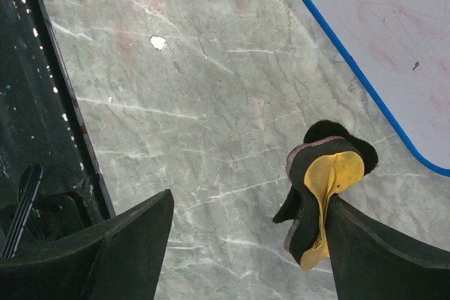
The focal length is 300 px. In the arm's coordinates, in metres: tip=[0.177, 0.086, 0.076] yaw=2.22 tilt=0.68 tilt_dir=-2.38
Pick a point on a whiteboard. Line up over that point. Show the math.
Whiteboard: pixel (444, 56)
Going straight down, the gripper lands at: (259, 170)
Gap right in the image ≈ 0.121 m
Gap up in the image ≈ 0.079 m
Image right, in the arm's axes = (cos(yaw), sin(yaw)) = (cos(2.22), sin(2.22)) = (-0.605, 0.797)
Image up, in the arm's axes = (-sin(yaw), cos(yaw)) = (-0.797, -0.605)
Move = gap right × image right + gap up × image up = 0.121 × (-0.605, 0.797) + 0.079 × (-0.797, -0.605) = (-0.136, 0.049) m
Target = tip + move = (0.177, 0.086) + (-0.136, 0.049) = (0.041, 0.135) m
Distance to move = √((-0.136)² + 0.049²) = 0.145 m
Lined up already (within 0.02 m)? 0.145 ≥ 0.02, so no
